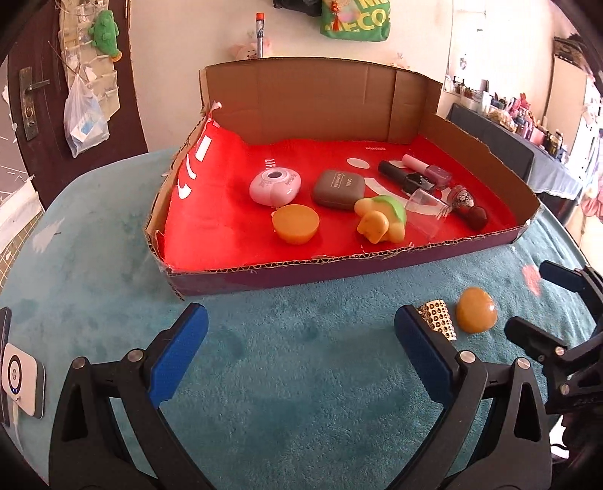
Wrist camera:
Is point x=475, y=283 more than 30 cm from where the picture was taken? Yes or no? No.
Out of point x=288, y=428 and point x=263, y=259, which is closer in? Point x=288, y=428.
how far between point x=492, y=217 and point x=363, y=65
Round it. Approximately 28 cm.
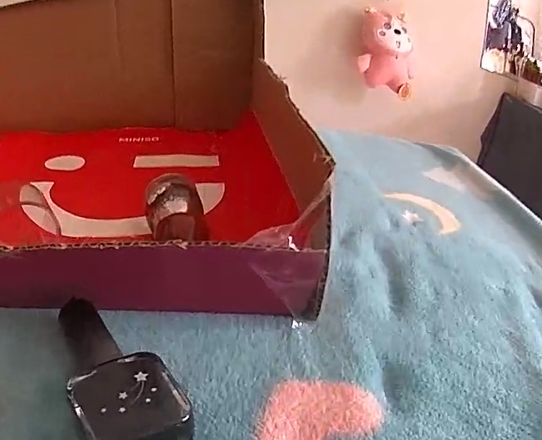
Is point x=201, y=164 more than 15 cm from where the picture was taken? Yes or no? Yes.
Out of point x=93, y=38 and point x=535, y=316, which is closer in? Point x=535, y=316.
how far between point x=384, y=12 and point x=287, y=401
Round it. Approximately 121 cm.
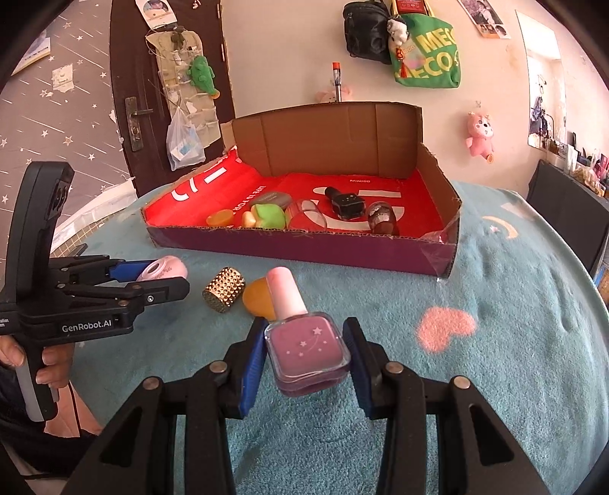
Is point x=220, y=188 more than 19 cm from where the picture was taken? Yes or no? Yes.
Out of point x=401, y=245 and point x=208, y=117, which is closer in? Point x=401, y=245.
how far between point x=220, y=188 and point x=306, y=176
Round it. Approximately 16 cm.
